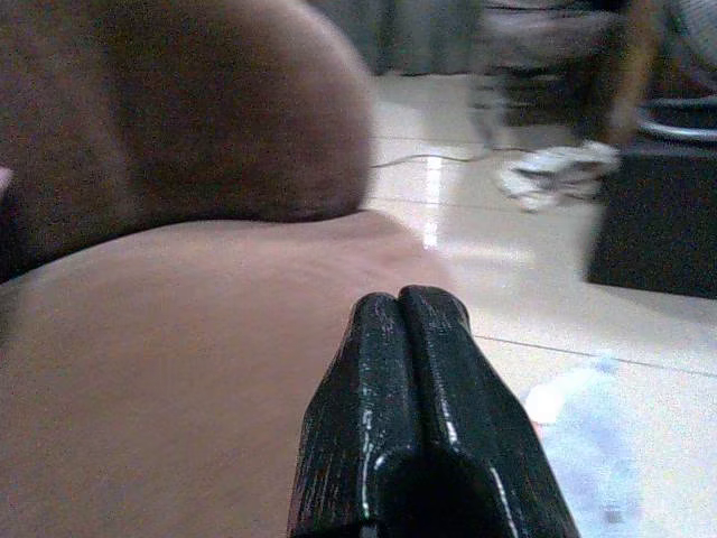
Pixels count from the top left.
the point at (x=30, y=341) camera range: 41.7 centimetres
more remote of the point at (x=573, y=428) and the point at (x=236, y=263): the point at (x=236, y=263)
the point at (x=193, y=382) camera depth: 36.2 centimetres
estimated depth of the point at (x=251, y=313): 42.9 centimetres
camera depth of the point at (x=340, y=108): 56.9 centimetres
